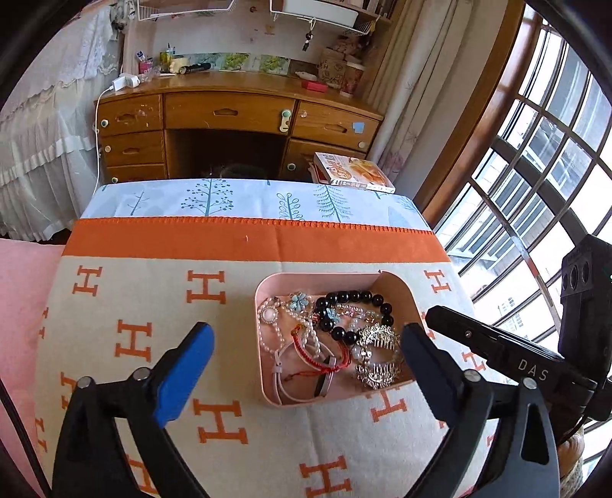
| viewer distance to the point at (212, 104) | 25.9 inches |
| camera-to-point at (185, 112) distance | 25.9 inches |
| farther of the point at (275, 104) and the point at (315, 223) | the point at (275, 104) |
